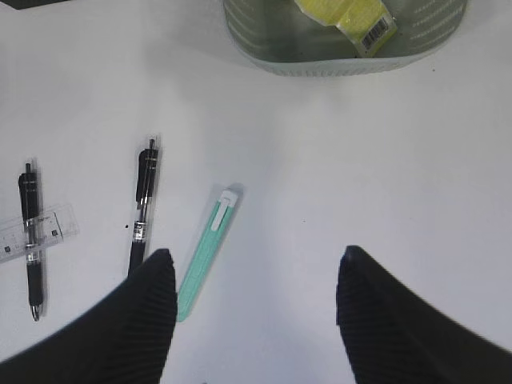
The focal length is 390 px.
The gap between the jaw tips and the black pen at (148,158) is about 0.248 meters.
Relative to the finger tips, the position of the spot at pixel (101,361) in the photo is lower.
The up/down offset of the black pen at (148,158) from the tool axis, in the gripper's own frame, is 0.055 meters down.
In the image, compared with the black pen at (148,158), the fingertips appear lower.
